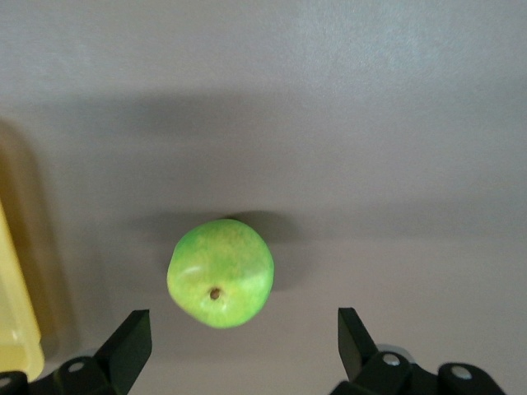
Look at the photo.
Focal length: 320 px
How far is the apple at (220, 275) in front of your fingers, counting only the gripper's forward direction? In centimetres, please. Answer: 5.5 centimetres.
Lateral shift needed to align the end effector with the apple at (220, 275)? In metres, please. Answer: 0.020 metres to the left.
